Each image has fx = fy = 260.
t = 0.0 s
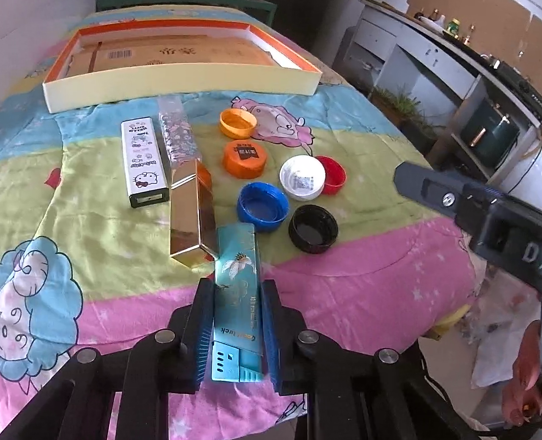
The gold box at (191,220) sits 4.9 inches from the camera.
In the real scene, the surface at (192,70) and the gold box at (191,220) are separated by 6.6 inches, point to point.
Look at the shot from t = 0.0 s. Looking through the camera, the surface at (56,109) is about 6.4 inches away.
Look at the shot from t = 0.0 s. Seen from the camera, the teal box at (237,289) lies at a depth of 4.7 inches.
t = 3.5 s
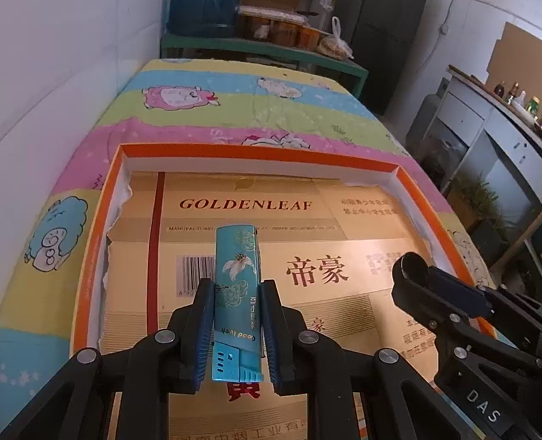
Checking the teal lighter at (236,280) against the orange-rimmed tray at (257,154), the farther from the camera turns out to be the orange-rimmed tray.
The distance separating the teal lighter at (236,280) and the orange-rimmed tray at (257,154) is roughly 5.7 inches.
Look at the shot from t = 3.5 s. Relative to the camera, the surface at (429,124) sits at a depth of 50.0 inches.
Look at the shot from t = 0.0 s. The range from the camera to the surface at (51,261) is 4.0 inches.
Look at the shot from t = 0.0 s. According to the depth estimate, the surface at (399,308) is 5.9 inches from the camera.
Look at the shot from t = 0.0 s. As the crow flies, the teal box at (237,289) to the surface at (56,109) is 9.0 inches.
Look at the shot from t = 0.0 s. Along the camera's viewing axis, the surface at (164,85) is 8.2 inches out.
